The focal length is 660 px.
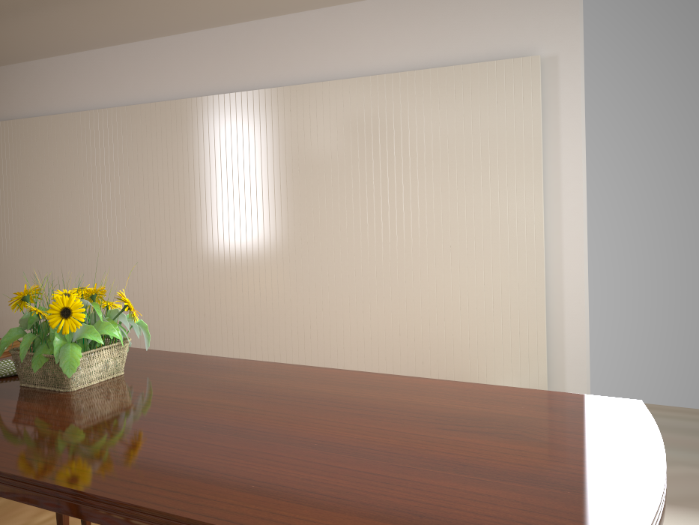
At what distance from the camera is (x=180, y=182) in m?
4.96

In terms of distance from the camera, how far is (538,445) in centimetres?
110

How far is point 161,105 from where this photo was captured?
16.3ft

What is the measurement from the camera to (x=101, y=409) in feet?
4.51

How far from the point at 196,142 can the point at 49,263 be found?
191 centimetres

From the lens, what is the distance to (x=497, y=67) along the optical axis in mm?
3765

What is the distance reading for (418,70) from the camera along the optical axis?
3993mm

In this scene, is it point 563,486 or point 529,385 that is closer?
point 563,486

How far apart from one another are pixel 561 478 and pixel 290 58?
3986 mm

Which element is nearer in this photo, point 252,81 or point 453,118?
point 453,118

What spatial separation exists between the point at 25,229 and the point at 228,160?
2.29 meters

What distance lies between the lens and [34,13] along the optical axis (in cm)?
430

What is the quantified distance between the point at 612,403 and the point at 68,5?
163 inches

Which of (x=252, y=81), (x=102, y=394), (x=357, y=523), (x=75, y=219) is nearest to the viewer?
(x=357, y=523)

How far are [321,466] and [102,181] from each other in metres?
4.83

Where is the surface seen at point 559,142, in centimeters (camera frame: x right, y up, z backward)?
(120, 68, -372)

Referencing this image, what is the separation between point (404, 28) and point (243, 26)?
1.26m

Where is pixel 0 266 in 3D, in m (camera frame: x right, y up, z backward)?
(-3.14, -0.03, -6.04)

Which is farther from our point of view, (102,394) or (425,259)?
(425,259)

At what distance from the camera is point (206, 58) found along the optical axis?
15.9ft

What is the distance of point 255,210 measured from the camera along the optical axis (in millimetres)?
4669

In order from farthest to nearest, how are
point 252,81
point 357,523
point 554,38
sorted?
point 252,81, point 554,38, point 357,523

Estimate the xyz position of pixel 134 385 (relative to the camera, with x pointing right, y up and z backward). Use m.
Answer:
(-0.49, -0.28, -1.54)
